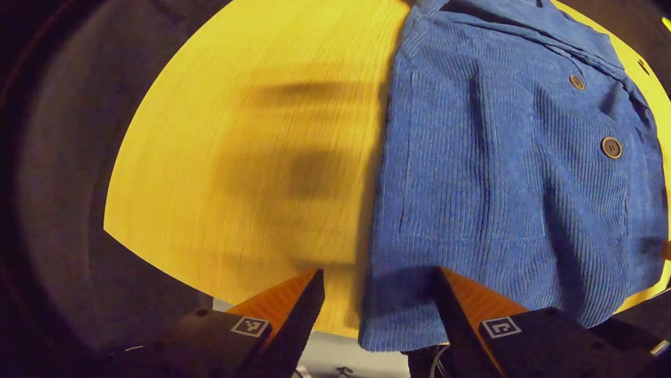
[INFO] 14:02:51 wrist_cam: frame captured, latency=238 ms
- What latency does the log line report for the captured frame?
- 238 ms
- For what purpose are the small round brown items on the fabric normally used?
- They are normally used to fasten a garment closed.
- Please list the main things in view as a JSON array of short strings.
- ["blue corduroy garment", "brown buttons", "yellow wooden tabletop", "gripper fingers with square markers"]
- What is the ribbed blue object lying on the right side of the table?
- It is a corduroy garment with buttons, resembling a shirt or jacket.
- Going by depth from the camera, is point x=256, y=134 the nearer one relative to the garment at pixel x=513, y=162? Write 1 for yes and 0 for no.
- 0
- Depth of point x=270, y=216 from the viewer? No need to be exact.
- 179 mm.
